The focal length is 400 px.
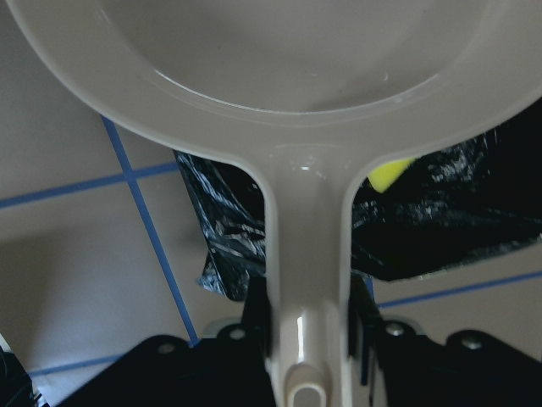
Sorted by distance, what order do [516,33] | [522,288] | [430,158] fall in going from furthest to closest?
1. [522,288]
2. [430,158]
3. [516,33]

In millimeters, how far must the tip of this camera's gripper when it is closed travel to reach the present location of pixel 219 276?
265

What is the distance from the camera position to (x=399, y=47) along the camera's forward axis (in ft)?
0.631

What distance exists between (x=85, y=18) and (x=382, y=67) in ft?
0.446

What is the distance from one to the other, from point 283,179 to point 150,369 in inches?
3.21

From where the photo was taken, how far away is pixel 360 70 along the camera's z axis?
0.643 ft

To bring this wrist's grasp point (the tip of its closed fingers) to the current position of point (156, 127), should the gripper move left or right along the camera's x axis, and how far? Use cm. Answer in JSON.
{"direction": "left", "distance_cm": 5.8}

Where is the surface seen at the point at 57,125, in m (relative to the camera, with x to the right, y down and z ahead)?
(-0.222, -0.077, 0.398)

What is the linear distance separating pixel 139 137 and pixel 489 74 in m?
0.335

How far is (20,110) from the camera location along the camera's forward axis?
38.9 centimetres

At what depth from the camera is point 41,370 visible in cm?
54.7

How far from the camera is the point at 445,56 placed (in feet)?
0.623

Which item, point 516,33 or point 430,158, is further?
point 430,158

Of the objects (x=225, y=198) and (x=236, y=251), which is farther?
(x=236, y=251)

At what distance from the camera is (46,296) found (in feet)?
1.618

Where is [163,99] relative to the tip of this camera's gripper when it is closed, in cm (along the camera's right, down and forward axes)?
(-6.3, -8.5, 2.0)

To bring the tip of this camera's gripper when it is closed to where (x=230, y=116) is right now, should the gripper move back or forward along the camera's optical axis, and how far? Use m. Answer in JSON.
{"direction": "forward", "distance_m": 0.031}

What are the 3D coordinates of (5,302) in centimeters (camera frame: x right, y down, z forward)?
(-34.0, 12.5, 49.3)

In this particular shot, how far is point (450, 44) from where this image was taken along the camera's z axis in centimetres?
18.8

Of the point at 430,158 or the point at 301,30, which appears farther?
the point at 430,158

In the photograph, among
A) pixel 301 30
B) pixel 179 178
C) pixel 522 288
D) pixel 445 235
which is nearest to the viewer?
pixel 301 30

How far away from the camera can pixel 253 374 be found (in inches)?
3.33

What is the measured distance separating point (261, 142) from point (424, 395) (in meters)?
0.116

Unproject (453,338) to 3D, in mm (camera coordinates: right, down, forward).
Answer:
(47, 37, 106)

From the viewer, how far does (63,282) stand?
485 mm

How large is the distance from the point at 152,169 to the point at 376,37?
0.978ft

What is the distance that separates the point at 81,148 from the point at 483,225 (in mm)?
408
